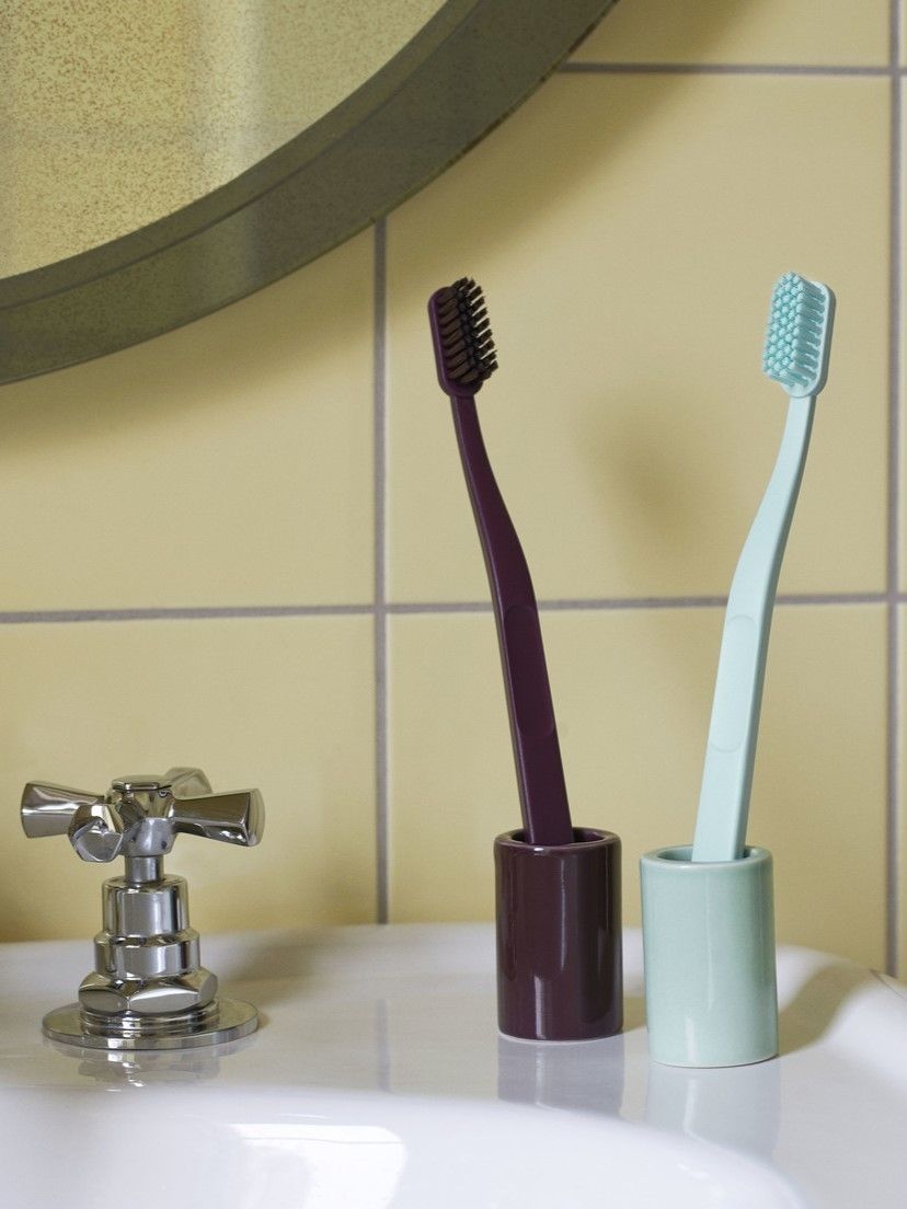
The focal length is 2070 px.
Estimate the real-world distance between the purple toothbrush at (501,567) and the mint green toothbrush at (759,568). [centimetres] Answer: Roughly 7.2 cm.
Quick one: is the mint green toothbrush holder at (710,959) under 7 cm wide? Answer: Yes.
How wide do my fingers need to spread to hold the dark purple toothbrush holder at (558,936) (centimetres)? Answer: About 3.4 cm.
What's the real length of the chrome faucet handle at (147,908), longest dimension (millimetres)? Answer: I make the chrome faucet handle at (147,908) about 76 mm.
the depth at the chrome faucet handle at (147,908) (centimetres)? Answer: 58.2 cm, roughly.
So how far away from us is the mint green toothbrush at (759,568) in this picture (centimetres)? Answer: The mint green toothbrush at (759,568) sits about 55.8 cm away.
